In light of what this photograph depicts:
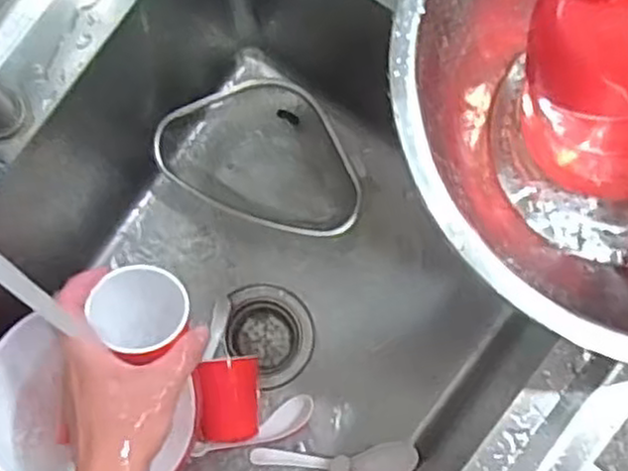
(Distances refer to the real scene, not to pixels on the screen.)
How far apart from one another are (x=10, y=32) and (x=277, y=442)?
17.91 inches

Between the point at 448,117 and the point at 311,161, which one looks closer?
the point at 448,117

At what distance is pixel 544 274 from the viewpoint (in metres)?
0.515

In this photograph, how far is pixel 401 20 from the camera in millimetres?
462

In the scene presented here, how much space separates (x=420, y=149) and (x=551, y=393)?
0.205m

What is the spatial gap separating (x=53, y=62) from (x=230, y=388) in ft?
1.120

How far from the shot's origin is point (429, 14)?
470 millimetres

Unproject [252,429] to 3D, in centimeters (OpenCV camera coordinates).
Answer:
(-6.3, 19.8, 73.0)

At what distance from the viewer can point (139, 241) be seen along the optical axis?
2.654ft

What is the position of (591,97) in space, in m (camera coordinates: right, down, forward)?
(0.165, -0.080, 0.481)

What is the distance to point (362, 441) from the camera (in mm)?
758

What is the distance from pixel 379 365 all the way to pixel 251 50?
1.223ft

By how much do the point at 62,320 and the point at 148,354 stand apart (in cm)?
6.5

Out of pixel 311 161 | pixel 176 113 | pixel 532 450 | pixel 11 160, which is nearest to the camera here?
pixel 532 450

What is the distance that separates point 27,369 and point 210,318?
0.191 meters

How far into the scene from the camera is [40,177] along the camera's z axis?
2.080ft

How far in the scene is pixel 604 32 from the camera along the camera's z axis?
0.468m

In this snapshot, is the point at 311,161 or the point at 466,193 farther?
the point at 311,161

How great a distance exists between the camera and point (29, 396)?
67.5 cm

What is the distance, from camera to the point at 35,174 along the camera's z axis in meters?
0.626

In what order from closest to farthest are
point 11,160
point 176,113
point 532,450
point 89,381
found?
point 89,381
point 532,450
point 11,160
point 176,113

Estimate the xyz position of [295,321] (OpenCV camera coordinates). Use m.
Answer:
(-0.022, 0.095, 0.798)
